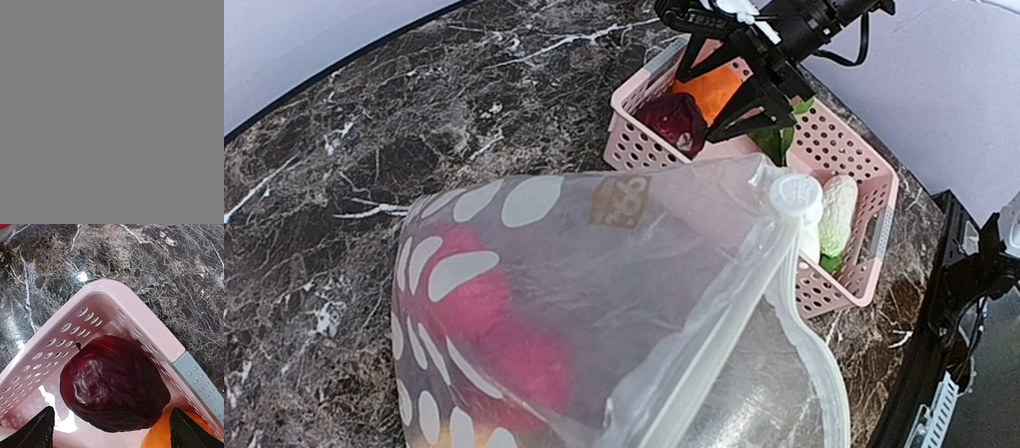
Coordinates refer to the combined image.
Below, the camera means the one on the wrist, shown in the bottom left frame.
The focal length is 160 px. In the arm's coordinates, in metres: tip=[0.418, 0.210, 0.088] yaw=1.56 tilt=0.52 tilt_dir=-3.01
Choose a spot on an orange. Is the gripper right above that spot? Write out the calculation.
Orange: pixel (163, 439)
Spot straight below the gripper: (112, 415)
Gap right in the picture: about 0.042 m
Gap up in the picture: about -0.038 m
Picture right, in the arm's axes = (cos(yaw), sin(yaw)) = (cos(1.56), sin(1.56)) = (0.011, 1.000)
Picture up, in the arm's axes = (-sin(yaw), cos(yaw)) = (-1.000, 0.011)
Move = gap right * picture right + gap up * picture up = 0.042 * (0.011, 1.000) + (-0.038) * (-1.000, 0.011) = (0.038, 0.042) m
Goal = tip + move = (0.418, 0.210) + (0.038, 0.042) = (0.456, 0.252) m
Length of the move = sqrt(0.038^2 + 0.042^2) = 0.057 m
Lined up (within 0.02 m)? 0.057 >= 0.02, so no
